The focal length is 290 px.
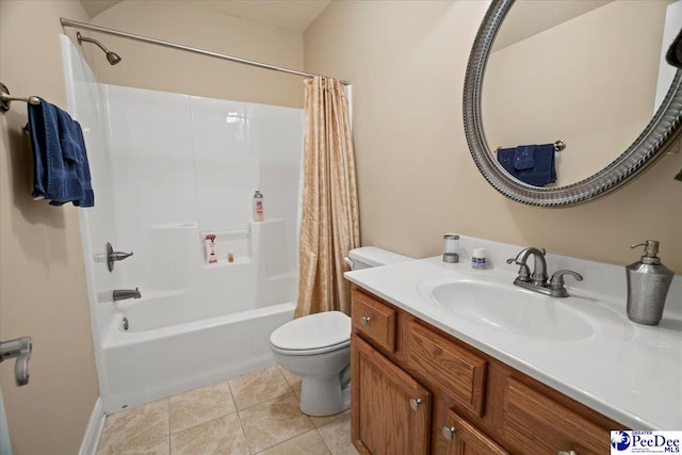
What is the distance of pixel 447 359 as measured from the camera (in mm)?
760

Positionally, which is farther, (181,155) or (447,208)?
(181,155)

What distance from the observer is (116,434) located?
1.43 meters

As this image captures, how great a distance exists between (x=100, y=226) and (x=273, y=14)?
6.54 feet

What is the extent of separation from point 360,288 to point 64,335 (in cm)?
120

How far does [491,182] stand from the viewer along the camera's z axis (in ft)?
3.72

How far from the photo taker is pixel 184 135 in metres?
2.16

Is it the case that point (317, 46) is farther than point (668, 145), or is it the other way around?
point (317, 46)

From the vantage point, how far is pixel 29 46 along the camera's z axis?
105 cm

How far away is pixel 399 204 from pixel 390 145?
0.34 metres

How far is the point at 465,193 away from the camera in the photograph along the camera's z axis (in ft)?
4.19

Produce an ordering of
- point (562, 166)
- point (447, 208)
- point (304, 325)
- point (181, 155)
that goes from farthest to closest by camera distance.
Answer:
point (181, 155)
point (304, 325)
point (447, 208)
point (562, 166)

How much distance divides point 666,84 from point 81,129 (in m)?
2.16

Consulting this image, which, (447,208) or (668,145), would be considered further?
(447,208)

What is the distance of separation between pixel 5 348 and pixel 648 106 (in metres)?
1.60

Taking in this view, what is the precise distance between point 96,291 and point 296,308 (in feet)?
3.54

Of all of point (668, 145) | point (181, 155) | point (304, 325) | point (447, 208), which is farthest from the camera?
point (181, 155)

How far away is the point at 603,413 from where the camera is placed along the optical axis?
47 cm

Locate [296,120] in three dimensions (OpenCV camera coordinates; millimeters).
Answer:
(-381, -918, 2502)

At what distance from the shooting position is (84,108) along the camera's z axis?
1.56 metres

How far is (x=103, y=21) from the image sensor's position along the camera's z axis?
1961 millimetres

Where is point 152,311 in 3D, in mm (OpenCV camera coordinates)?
(-1319, 591, 2037)

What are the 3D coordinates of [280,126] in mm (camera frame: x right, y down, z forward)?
(-508, -854, 2449)
